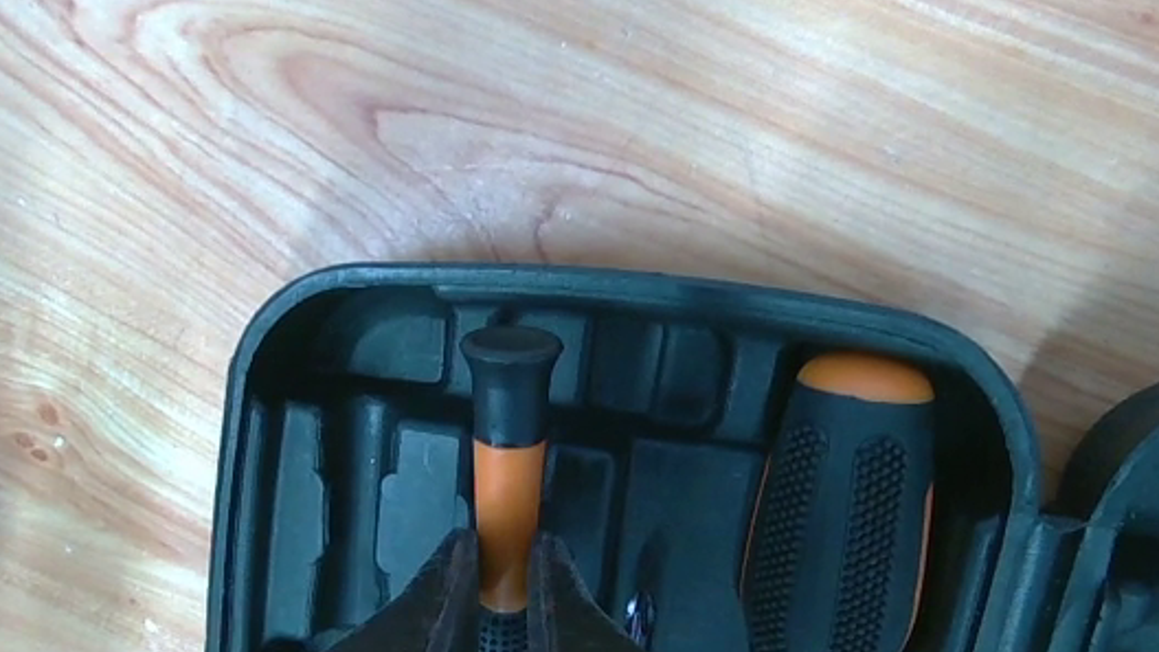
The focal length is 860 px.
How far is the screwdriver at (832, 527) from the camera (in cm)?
14.2
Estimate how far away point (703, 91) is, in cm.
16.0
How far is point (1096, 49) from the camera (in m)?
0.146
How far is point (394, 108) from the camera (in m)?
0.171
